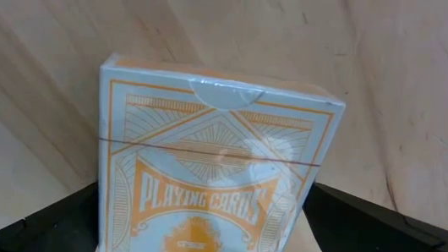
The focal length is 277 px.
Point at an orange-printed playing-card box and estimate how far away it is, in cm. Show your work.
Location: (208, 169)
Edge pixels: (100, 174), (302, 204)
Apparent size = sqrt((302 - 100)^2 + (204 - 174)^2) = 204 px
Physical size ≈ 6.0 cm
Depth = focal length * physical size / apparent size = 277 * 6.0 / 204 = 8.1 cm
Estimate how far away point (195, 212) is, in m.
0.08
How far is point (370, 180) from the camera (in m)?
0.10
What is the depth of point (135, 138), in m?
0.07
